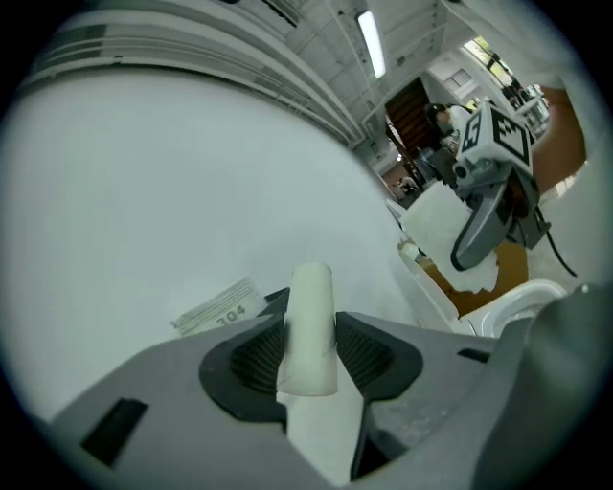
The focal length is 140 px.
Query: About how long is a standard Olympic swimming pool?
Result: 50 metres
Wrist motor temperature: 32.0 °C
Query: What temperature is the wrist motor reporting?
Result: 32.0 °C
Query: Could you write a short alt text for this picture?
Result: A fisheye view of a gripper holding a pale cylinder over a white surface, with another robot gripper at the right.
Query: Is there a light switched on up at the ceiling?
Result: Yes, a long white light is glowing at the ceiling.
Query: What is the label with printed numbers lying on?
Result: The white surface
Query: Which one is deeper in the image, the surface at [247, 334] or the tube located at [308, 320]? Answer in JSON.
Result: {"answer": "tube located at [308, 320]"}
